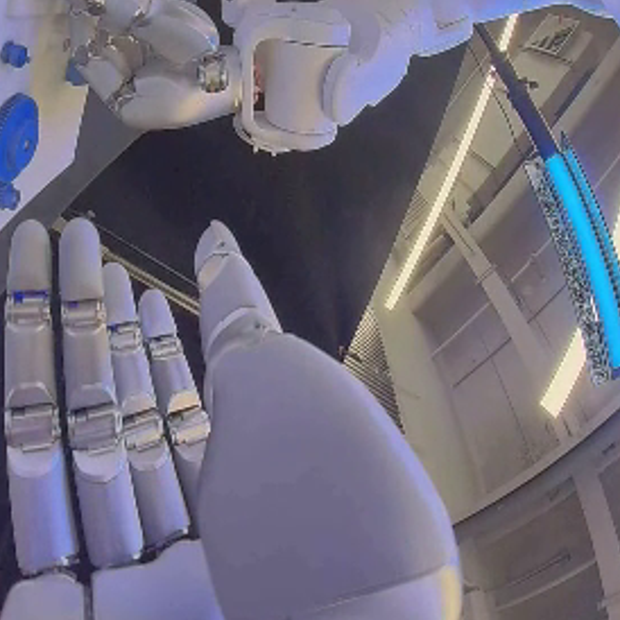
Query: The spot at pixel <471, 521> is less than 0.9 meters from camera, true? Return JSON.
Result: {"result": false}
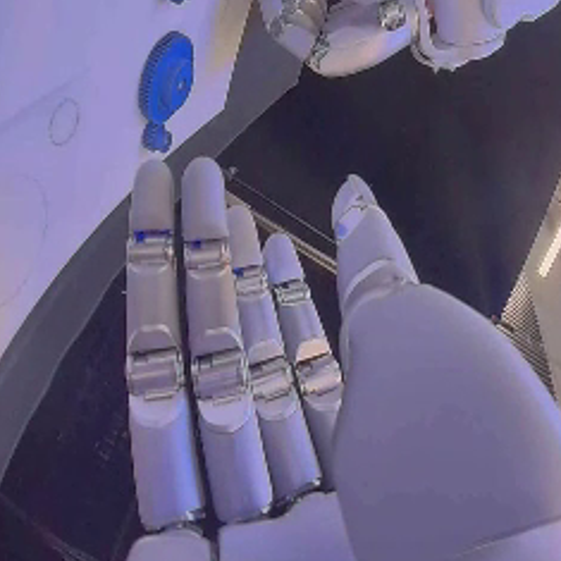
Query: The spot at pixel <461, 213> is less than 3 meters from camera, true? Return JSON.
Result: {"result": true}
